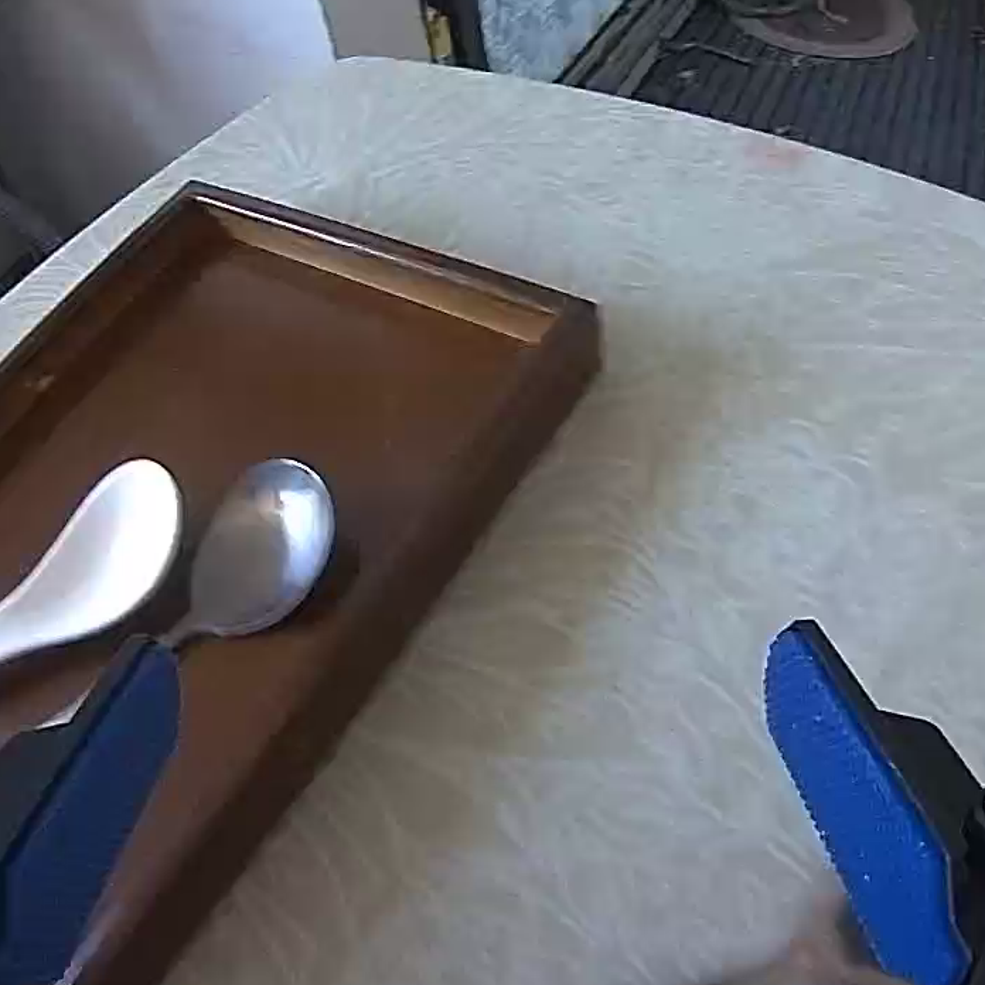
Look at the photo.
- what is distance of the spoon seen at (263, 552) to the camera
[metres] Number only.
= 0.219
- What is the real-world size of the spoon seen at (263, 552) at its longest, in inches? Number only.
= 2.0
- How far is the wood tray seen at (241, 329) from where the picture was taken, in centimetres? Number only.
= 29.7
